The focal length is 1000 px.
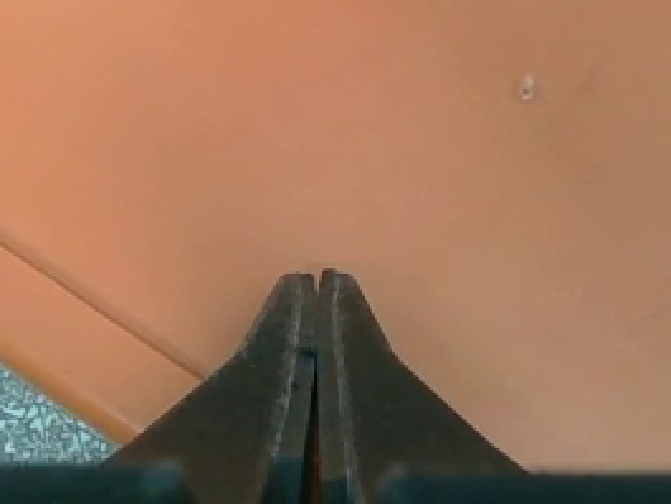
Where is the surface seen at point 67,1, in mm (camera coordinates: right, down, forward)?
(-44, -41, 161)

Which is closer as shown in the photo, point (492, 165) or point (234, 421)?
point (234, 421)

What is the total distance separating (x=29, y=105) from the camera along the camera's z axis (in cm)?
15.8

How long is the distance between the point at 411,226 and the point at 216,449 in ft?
0.244

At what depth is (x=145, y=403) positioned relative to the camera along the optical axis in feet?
0.489

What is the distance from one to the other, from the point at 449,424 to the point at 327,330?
0.099 feet

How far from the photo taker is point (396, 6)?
0.518ft

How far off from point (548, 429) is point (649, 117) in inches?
1.96

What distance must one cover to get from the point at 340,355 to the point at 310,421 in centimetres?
1.4

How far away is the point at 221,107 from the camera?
0.157m

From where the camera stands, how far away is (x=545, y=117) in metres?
0.153

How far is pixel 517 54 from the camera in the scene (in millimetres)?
155

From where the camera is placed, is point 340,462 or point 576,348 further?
point 576,348

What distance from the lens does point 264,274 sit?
15.3 centimetres

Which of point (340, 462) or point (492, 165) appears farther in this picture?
point (492, 165)

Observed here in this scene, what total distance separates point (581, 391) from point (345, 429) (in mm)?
68

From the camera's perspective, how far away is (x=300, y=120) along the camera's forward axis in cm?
15.6

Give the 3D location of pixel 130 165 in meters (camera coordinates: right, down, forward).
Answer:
(-0.032, -0.014, 0.156)

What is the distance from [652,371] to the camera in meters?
0.146

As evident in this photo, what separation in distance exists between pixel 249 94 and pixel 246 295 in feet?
0.104

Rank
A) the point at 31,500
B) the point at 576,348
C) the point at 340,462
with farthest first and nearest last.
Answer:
the point at 576,348 > the point at 340,462 > the point at 31,500

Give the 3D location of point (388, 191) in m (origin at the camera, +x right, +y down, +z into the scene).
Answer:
(0.008, -0.009, 0.153)

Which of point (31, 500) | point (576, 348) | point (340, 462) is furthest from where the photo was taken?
point (576, 348)
